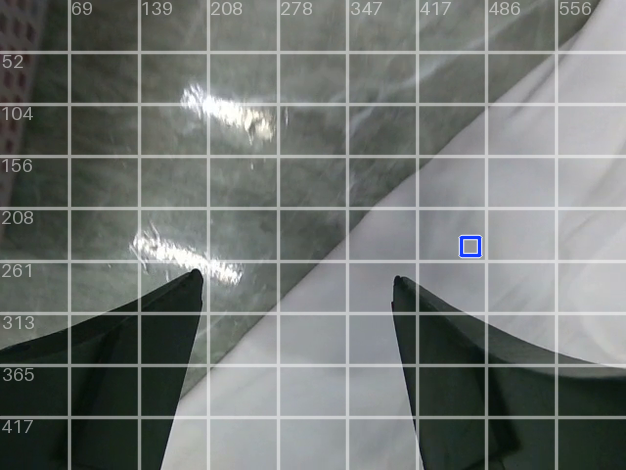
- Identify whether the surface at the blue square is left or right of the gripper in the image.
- Right.
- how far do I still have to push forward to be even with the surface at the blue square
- 6.0 centimetres.
